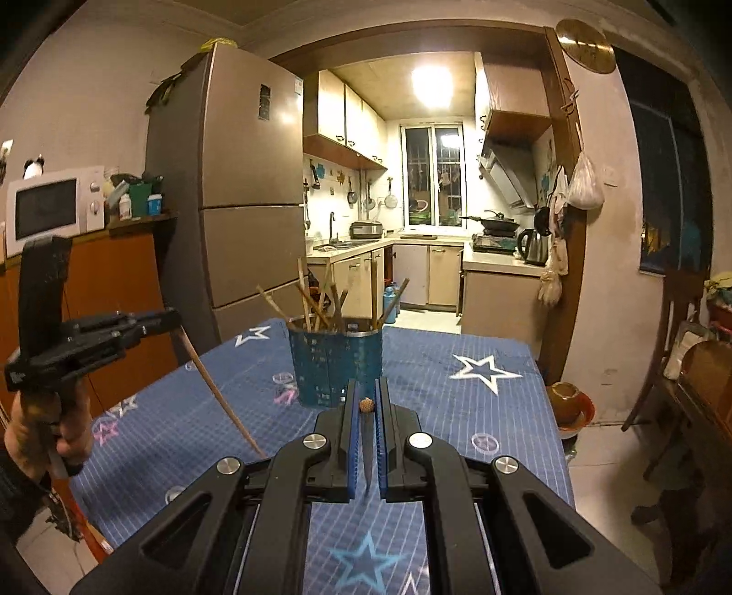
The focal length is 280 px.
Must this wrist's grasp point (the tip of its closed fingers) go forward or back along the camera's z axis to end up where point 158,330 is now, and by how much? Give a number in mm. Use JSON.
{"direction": "forward", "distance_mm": 59}

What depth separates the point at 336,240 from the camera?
2.669 m

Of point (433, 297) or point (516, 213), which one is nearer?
point (516, 213)

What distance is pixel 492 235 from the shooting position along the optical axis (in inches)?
74.05

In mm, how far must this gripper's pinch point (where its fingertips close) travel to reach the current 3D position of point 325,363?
292

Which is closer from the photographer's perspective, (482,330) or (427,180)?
(482,330)

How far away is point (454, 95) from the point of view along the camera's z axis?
205.4 centimetres

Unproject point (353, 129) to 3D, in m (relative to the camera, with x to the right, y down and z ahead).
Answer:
(-0.102, -1.612, 2.117)

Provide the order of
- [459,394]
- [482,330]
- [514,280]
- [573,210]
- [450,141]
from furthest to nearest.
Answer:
[450,141]
[482,330]
[514,280]
[573,210]
[459,394]

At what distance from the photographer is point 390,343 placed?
0.678 meters

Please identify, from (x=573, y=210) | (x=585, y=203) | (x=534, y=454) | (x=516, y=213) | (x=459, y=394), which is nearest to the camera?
(x=534, y=454)

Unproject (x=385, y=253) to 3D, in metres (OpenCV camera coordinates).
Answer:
(0.216, -0.615, 2.926)

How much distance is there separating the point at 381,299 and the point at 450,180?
178.2cm

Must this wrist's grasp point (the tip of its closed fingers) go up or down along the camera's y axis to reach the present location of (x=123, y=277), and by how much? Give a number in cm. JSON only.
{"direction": "up", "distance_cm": 15.8}

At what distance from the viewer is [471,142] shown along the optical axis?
2749mm

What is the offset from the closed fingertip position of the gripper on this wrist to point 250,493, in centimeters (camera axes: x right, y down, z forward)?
(-3.1, 1.2, -7.0)

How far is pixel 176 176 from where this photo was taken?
813 mm

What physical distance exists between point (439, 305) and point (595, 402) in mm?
2083

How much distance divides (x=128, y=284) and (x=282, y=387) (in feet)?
2.503

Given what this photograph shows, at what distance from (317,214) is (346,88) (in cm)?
124.2

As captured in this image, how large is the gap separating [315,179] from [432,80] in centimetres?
145.2

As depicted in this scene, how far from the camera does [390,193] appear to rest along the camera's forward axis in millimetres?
3254

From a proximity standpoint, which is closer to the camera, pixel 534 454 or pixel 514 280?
pixel 534 454

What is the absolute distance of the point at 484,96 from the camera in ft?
4.070

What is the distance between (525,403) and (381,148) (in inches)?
124.09

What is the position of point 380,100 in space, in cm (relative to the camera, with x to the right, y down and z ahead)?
(16.1, -220.2, 234.1)

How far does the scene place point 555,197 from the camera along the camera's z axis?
1023mm
